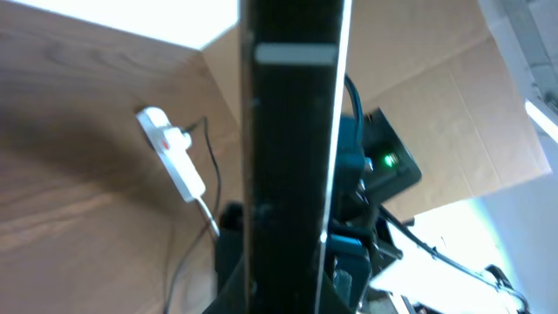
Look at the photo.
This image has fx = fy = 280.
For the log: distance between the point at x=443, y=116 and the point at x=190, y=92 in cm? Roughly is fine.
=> 72 cm
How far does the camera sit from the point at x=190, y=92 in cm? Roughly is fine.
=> 81 cm
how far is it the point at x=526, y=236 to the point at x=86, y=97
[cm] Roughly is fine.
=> 445 cm
